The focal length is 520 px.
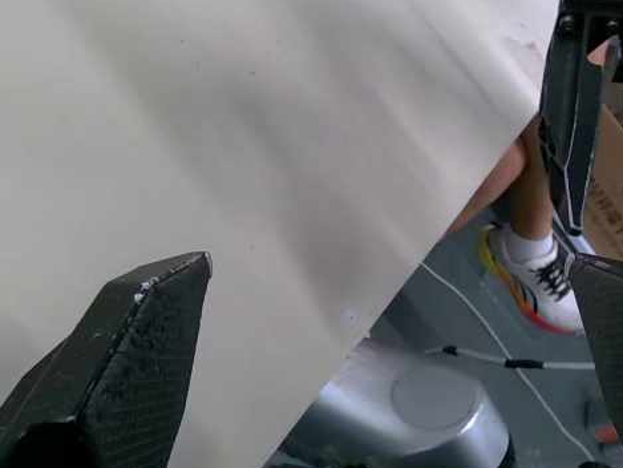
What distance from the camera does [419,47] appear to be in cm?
30.0

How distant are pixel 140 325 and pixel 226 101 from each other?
12.7cm

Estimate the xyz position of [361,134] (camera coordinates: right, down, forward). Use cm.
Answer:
(2.2, -4.3, 22.5)

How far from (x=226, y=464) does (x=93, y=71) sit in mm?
115

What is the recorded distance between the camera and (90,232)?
0.132 metres

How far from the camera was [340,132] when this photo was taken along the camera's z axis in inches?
8.51

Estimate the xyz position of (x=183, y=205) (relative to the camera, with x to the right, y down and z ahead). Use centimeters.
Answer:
(-3.6, -0.8, 15.3)

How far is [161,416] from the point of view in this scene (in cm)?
7.8

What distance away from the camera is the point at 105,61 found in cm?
16.0

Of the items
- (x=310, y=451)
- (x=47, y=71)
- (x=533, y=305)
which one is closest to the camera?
(x=47, y=71)

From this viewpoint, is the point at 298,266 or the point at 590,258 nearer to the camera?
the point at 590,258

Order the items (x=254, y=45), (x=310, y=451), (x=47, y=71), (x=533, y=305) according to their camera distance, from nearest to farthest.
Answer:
(x=47, y=71) → (x=254, y=45) → (x=310, y=451) → (x=533, y=305)

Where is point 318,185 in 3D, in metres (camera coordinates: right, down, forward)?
(0.003, -0.018, 0.192)

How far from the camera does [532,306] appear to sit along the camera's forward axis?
104.5 centimetres

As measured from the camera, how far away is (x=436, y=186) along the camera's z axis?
242mm

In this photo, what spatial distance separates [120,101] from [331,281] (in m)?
0.085

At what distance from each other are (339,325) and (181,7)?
0.127 meters

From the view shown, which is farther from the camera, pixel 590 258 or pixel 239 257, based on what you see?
pixel 239 257

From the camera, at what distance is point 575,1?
16.1 cm

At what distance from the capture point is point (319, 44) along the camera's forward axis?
0.237 meters

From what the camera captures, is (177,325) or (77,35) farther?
(77,35)

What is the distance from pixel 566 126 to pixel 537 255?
3.039 ft

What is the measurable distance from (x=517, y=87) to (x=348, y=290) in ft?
0.881
